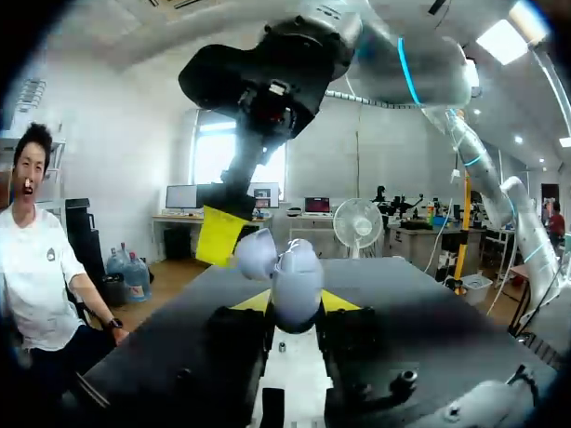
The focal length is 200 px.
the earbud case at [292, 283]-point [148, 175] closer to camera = earbud case at [292, 283]
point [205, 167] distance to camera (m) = 3.04
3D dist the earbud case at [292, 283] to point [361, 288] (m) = 0.43
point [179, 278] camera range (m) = 2.03
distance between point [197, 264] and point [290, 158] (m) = 2.07
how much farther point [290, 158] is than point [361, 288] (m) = 2.41
